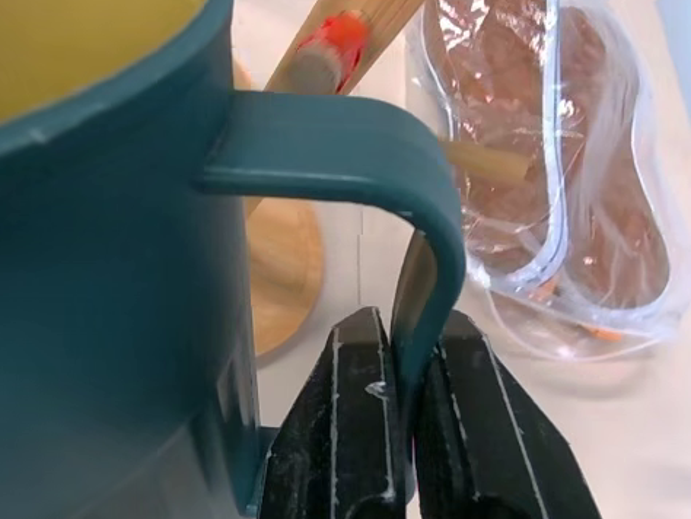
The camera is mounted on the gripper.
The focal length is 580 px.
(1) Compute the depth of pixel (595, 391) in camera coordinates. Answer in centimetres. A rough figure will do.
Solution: 32 centimetres
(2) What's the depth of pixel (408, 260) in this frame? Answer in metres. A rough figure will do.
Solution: 0.08 metres
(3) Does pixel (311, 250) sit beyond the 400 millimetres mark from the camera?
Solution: no
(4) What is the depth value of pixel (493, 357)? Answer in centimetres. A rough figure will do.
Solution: 7 centimetres
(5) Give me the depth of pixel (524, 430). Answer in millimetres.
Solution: 65 millimetres
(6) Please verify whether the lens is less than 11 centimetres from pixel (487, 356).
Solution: yes
